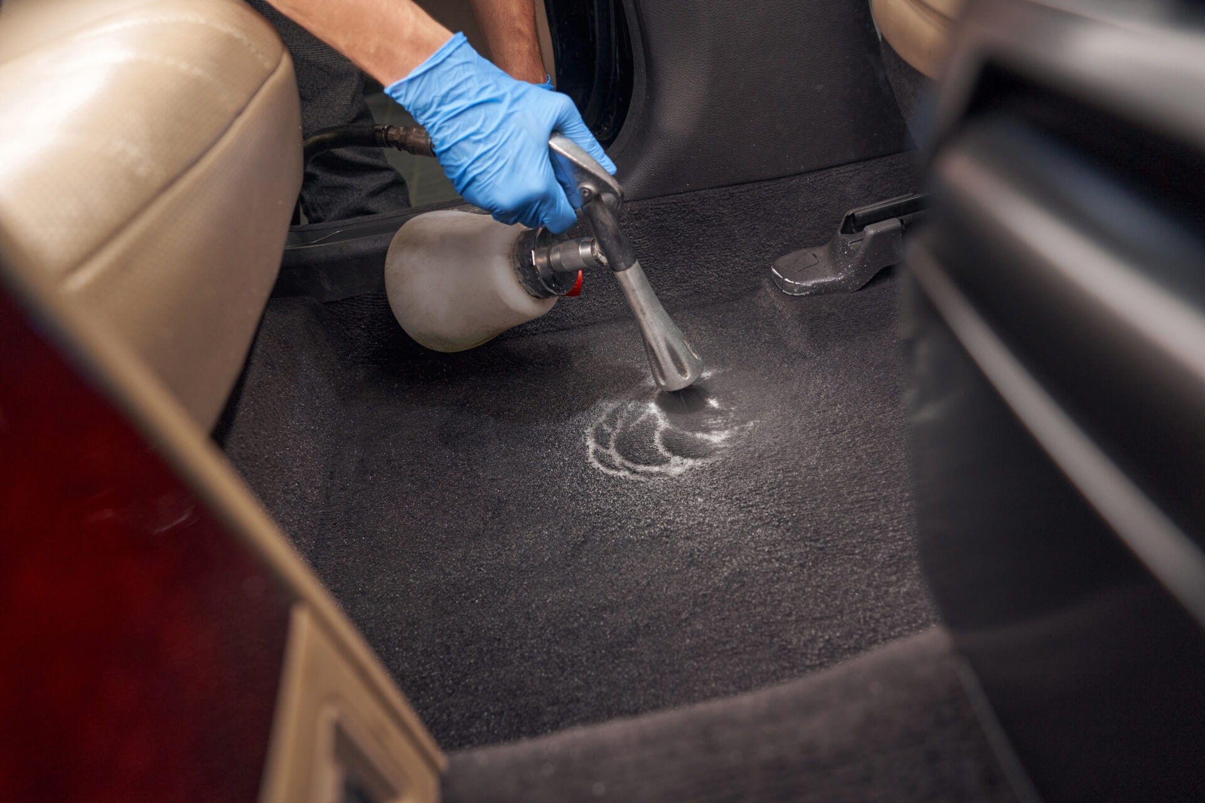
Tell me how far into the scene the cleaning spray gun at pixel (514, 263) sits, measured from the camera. 62.4cm
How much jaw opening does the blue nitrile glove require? 8.3cm
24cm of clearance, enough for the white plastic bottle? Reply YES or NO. YES
